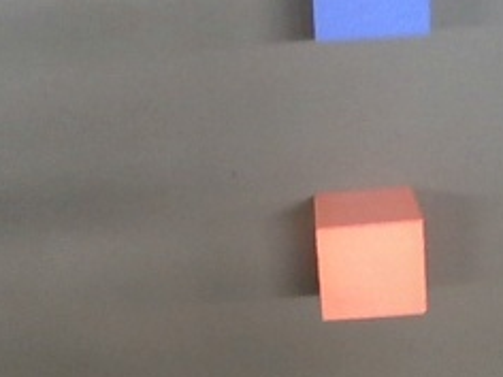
Query: If I'm looking through this camera, how far away is the orange block at <371, 233>? [cm]
Result: 47.9
Query: Width across the orange block at <371, 233>, please. [cm]
Result: 6.1
